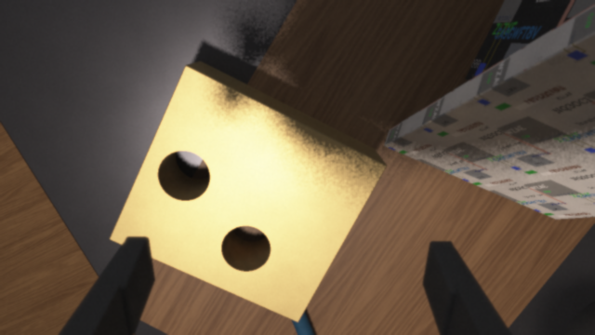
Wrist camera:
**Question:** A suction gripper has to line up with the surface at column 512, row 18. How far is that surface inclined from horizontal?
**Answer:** 90 deg.

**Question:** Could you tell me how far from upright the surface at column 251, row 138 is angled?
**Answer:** 90 deg.

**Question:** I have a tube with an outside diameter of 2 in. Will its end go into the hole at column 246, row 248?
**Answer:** No.

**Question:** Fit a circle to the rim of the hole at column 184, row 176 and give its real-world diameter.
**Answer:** 1 in.

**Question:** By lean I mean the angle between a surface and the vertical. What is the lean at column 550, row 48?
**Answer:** 0 deg.

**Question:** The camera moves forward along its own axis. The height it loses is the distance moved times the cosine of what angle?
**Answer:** 15 deg.

